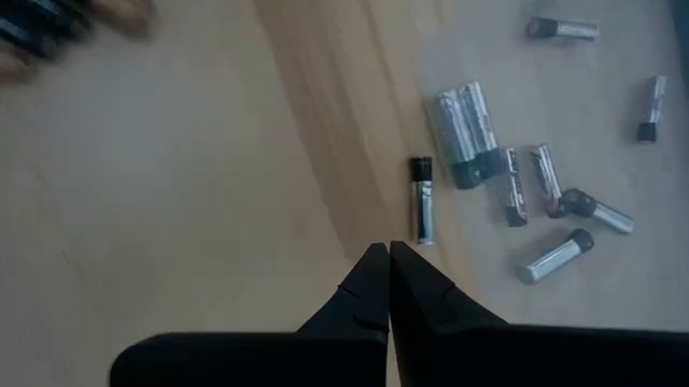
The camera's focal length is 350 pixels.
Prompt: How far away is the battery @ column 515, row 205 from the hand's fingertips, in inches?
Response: 4.6 inches

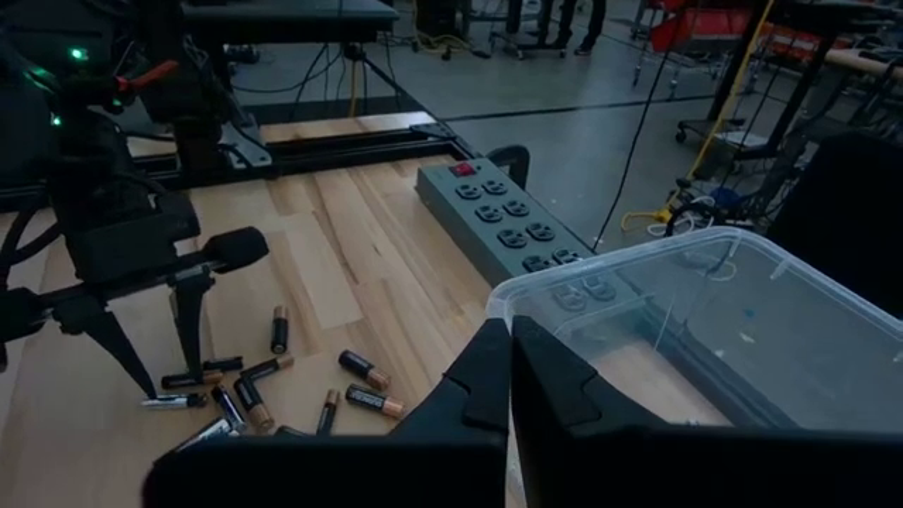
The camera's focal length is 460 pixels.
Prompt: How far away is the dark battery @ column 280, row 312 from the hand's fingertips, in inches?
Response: 14.7 inches

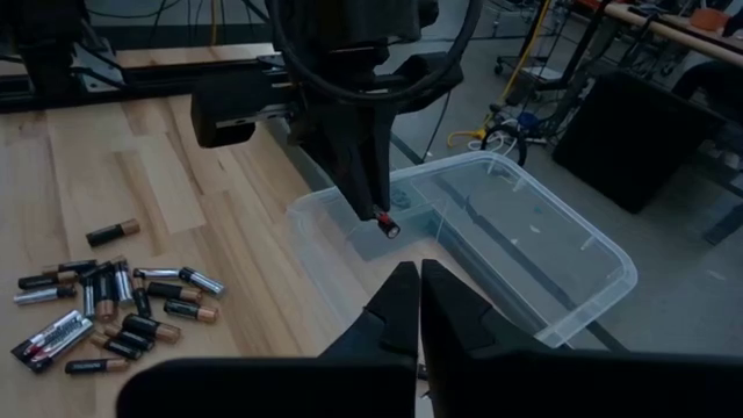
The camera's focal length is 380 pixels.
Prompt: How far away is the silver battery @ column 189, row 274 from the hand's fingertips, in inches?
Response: 13.4 inches

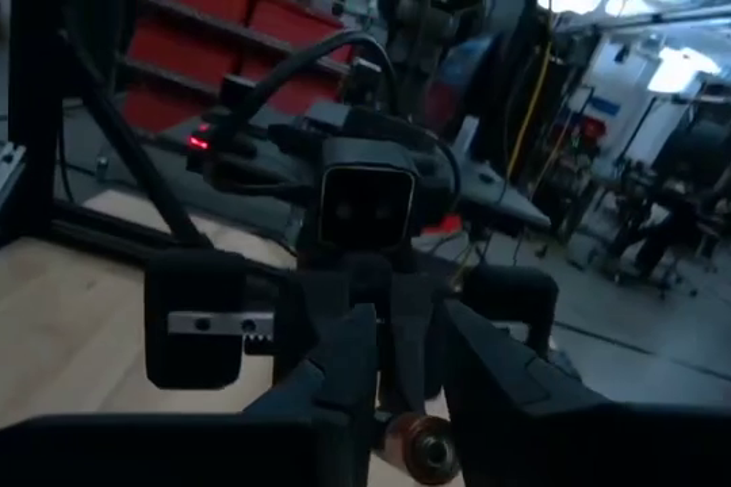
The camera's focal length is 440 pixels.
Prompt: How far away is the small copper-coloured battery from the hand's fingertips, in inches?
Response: 1.3 inches

